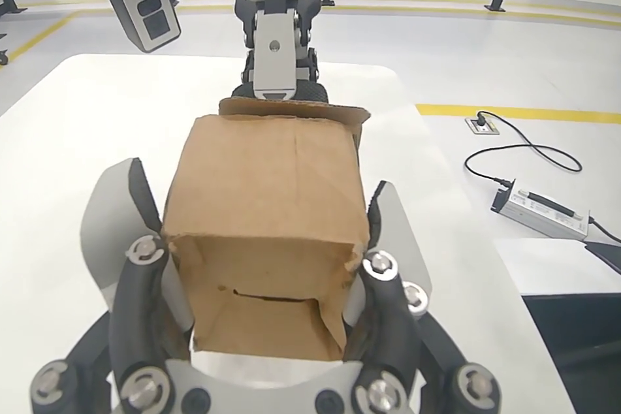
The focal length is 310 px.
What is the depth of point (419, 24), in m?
2.372
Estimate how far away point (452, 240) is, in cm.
29.3
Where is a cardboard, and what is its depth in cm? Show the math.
Location: (265, 228)
Endpoints: (164, 221), (368, 235)
Apparent span = sqrt((368 - 164)^2 + (235 - 221)^2) = 204 px
Physical span: about 6.1 cm
Depth = focal length * physical span / apparent span = 310 * 6.1 / 204 = 9.3 cm
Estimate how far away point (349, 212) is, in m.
0.097
